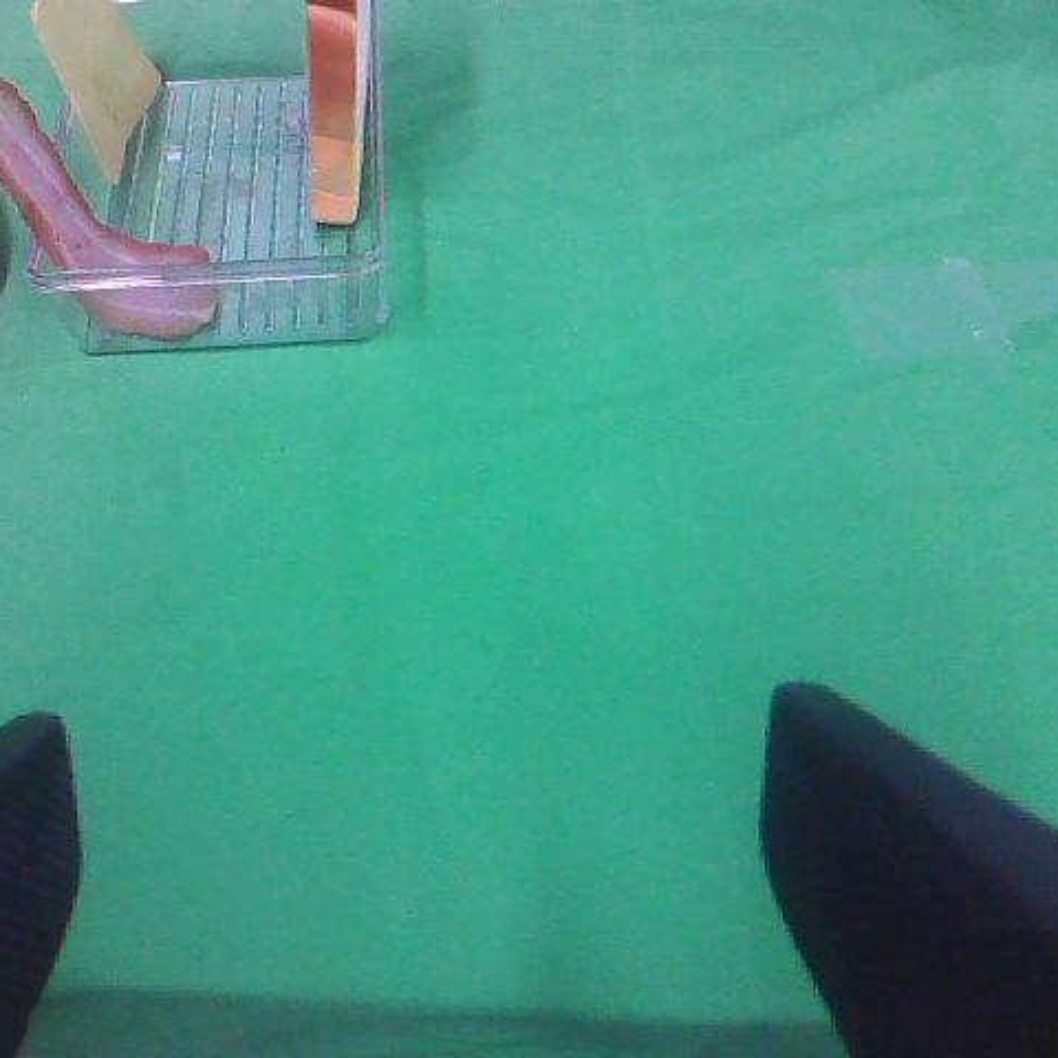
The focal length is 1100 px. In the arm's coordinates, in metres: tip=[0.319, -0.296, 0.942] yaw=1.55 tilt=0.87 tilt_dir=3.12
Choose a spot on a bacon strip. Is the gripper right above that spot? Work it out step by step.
Bacon strip: pixel (16, 148)
Where the gripper would land: (379, 970)
Error right in the image ≈ -0.127 m
Error up in the image ≈ 0.261 m
Image right, in the arm's axes = (cos(yaw), sin(yaw)) = (cos(1.55), sin(1.55)) = (0.021, 1.000)
Image up, in the arm's axes = (-sin(yaw), cos(yaw)) = (-1.000, 0.021)
Move = error right * image right + error up * image up = -0.127 * (0.021, 1.000) + 0.261 * (-1.000, 0.021) = (-0.264, -0.122) m
New position = tip + move = (0.319, -0.296) + (-0.264, -0.122) = (0.055, -0.418) m
Length of the move = sqrt((-0.264)^2 + (-0.122)^2) = 0.291 m
Lined up (within 0.02 m)? 0.291 >= 0.02, so no
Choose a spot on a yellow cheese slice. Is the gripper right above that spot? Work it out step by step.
Yellow cheese slice: pixel (109, 78)
Where the gripper would land: (379, 970)
Error right in the image ≈ -0.117 m
Error up in the image ≈ 0.356 m
Image right, in the arm's axes = (cos(yaw), sin(yaw)) = (cos(1.55), sin(1.55)) = (0.021, 1.000)
Image up, in the arm's axes = (-sin(yaw), cos(yaw)) = (-1.000, 0.021)
Move = error right * image right + error up * image up = -0.117 * (0.021, 1.000) + 0.356 * (-1.000, 0.021) = (-0.358, -0.110) m
New position = tip + move = (0.319, -0.296) + (-0.358, -0.110) = (-0.039, -0.406) m
Length of the move = sqrt((-0.358)^2 + (-0.110)^2) = 0.375 m
Lined up (within 0.02 m)? 0.375 >= 0.02, so no
